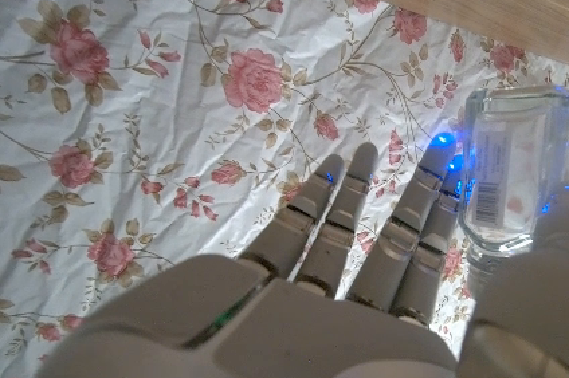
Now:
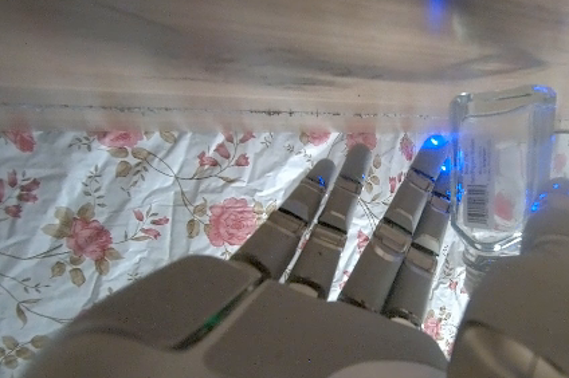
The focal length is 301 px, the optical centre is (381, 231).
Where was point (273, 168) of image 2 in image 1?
[309, 25]
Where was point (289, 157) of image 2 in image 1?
[329, 17]
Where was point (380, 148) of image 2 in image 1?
[430, 36]
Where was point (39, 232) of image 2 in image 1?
[15, 26]
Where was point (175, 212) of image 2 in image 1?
[188, 49]
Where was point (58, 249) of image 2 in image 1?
[39, 57]
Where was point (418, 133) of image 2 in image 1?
[472, 30]
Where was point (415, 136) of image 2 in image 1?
[468, 33]
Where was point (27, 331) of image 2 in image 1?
out of view
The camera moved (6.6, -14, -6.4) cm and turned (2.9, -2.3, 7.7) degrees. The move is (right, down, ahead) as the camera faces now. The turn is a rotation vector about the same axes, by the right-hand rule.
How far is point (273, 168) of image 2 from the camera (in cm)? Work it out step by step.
Same point in image 1: (309, 25)
Lens distortion: small, but non-square pixels can throw off triangulation
Depth ≈ 52.6 cm
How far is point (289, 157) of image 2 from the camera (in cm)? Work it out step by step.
Same point in image 1: (329, 17)
Lens distortion: small, but non-square pixels can throw off triangulation
Depth ≈ 53.3 cm
